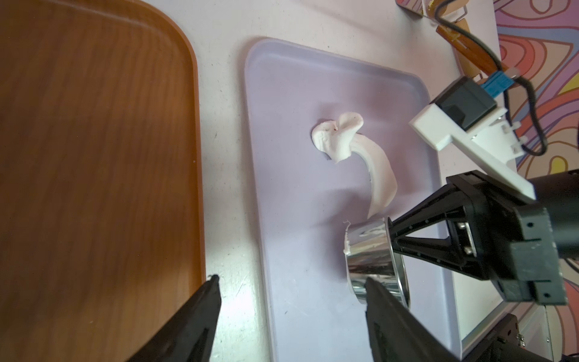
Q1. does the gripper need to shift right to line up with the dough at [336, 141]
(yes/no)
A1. yes

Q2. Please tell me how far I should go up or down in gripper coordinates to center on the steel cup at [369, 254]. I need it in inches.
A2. down 1.6

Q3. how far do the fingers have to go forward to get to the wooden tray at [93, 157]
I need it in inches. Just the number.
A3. 2.0

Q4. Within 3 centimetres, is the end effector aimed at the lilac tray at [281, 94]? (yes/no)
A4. no

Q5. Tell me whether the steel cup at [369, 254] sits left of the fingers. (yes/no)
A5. no

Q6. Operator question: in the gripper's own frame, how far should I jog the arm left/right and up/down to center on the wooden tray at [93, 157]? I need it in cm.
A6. left 11.8, up 4.3

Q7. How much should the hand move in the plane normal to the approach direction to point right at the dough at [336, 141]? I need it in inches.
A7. right 1.7, up 1.3

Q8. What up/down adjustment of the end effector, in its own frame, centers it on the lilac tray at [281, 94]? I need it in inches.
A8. up 2.7

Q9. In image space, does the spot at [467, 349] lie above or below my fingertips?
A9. below

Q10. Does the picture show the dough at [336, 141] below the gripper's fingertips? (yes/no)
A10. no

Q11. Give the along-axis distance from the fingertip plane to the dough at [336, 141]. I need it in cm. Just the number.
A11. 11.7

